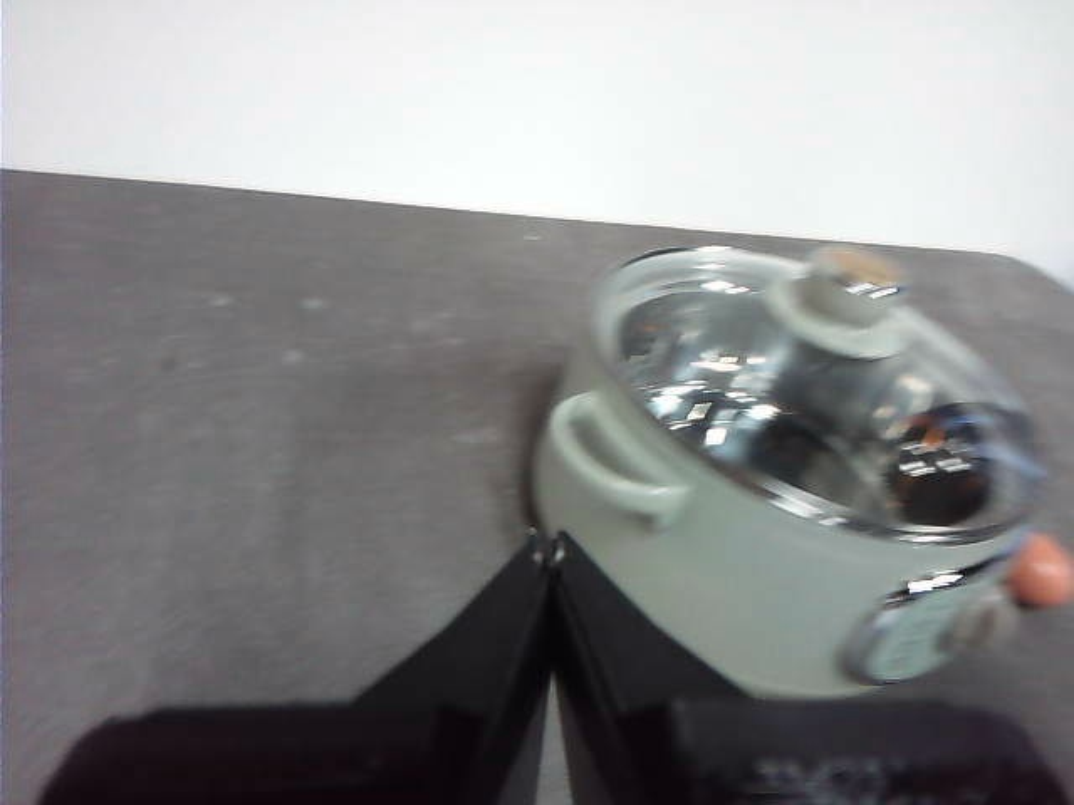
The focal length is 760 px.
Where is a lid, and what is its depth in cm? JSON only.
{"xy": [789, 405], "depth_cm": 50.4}
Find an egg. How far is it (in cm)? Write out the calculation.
Pixel: (1044, 572)
Edges: (1039, 534), (1039, 607)
Apparent span = 607 - 534 = 73 px
Actual span: about 4.7 cm
Distance from the camera = focal length * actual span / apparent span = 760 * 4.7 / 73 = 48.9 cm
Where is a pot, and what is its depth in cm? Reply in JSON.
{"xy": [705, 579], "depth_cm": 33.4}
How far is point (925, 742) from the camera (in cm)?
5.4
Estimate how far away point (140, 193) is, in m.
0.660
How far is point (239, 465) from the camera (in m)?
0.437
